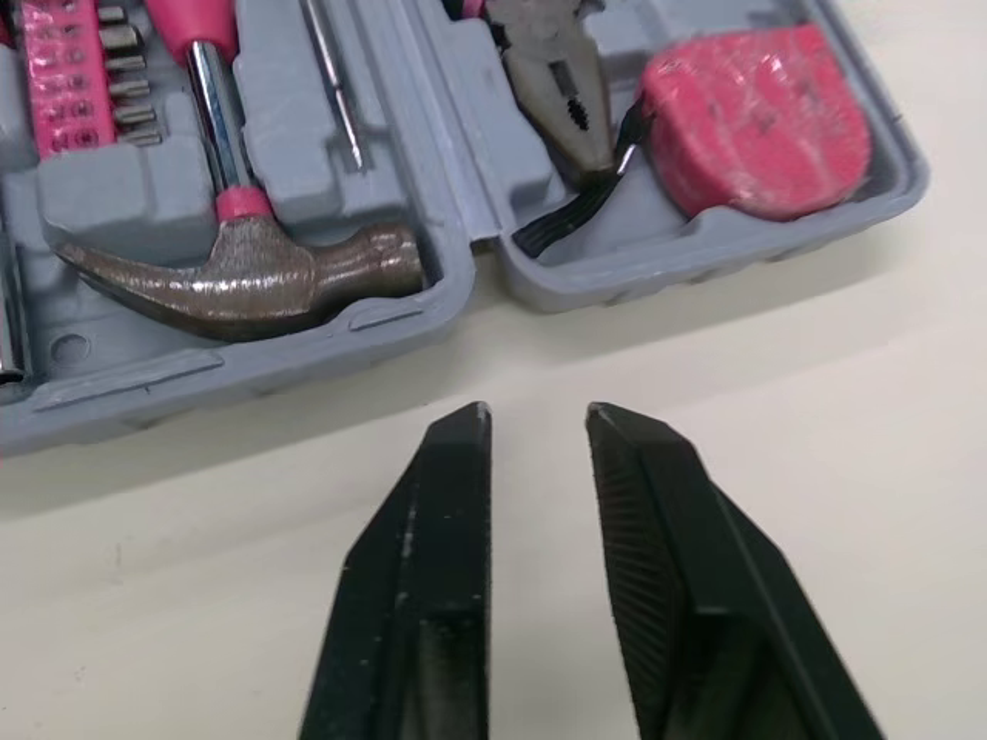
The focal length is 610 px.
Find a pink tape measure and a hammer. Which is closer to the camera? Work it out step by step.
Pink tape measure: pixel (754, 117), depth ~ 15.1 cm
Hammer: pixel (247, 278), depth ~ 12.4 cm
Compare the depths: 12.4 < 15.1
Answer: hammer
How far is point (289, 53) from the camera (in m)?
0.144
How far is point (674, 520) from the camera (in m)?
0.066
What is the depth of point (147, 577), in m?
0.124
